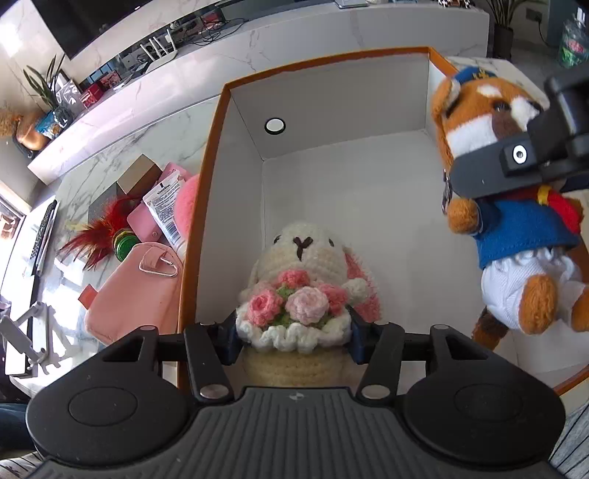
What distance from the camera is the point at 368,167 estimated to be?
0.271 meters

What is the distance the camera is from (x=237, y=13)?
1.033 m

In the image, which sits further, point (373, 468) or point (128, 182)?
point (128, 182)

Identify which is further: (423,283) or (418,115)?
(418,115)

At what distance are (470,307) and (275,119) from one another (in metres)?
0.247

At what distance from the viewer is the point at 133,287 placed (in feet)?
0.731

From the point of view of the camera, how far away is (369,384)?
0.208 ft

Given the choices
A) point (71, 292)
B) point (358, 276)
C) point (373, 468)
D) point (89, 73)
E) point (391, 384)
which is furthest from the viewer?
point (89, 73)

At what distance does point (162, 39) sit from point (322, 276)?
63.59 inches

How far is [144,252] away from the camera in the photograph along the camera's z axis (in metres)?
0.244

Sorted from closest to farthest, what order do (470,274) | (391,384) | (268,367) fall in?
(391,384) < (268,367) < (470,274)

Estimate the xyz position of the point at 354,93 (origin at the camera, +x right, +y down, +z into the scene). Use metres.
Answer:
(0.057, -0.150, 0.236)

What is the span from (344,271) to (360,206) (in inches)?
5.09

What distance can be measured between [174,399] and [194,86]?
1.503 m

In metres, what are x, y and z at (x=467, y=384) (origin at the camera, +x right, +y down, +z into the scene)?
(0.045, 0.036, 0.055)

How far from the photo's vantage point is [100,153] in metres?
0.500

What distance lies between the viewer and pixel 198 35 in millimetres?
1070

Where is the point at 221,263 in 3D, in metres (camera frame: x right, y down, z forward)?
(-0.046, 0.010, 0.166)

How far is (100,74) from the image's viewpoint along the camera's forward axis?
3.821 ft

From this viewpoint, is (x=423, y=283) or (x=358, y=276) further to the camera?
(x=423, y=283)

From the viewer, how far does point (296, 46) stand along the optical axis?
3.373 ft

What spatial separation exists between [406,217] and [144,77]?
1.493 m

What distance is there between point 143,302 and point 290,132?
223 millimetres
